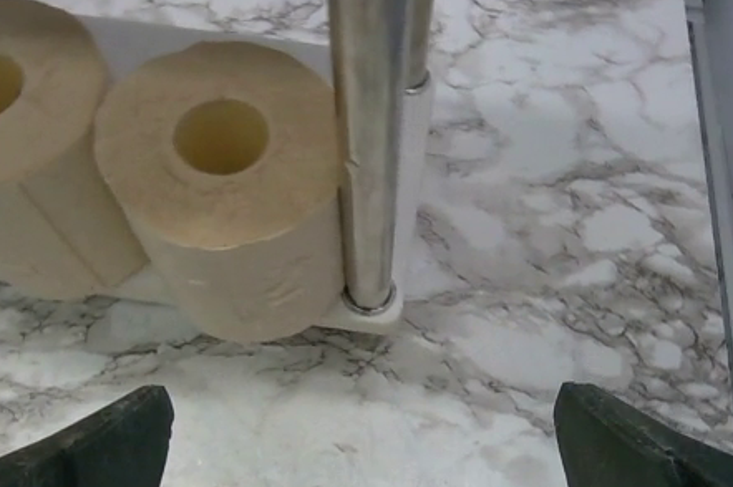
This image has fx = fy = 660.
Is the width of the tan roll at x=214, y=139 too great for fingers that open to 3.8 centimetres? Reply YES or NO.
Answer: YES
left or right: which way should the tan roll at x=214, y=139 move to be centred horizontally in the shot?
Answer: right
